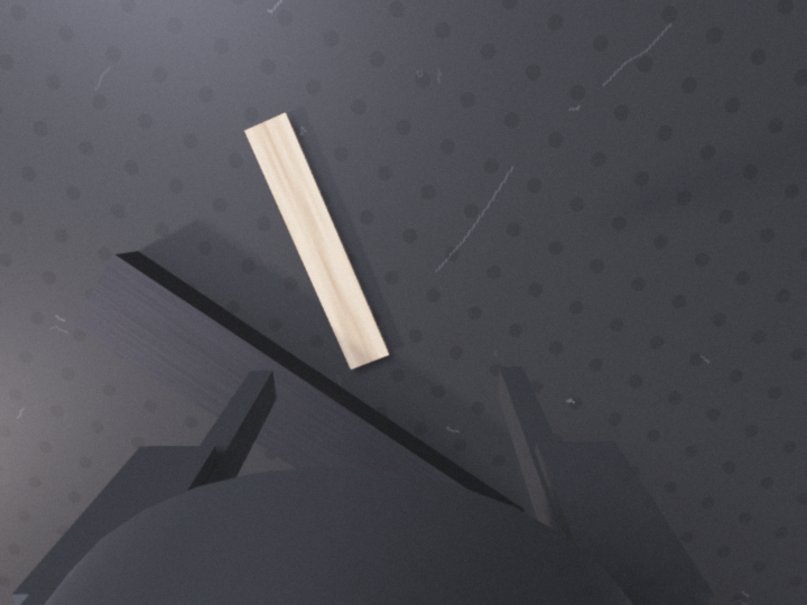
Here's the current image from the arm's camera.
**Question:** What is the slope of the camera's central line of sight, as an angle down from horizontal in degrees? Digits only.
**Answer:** 79

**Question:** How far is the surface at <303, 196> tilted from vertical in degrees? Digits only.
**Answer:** 90

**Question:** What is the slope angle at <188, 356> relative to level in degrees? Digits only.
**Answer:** 0

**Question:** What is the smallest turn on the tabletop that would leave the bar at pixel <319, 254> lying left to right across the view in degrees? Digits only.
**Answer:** 68

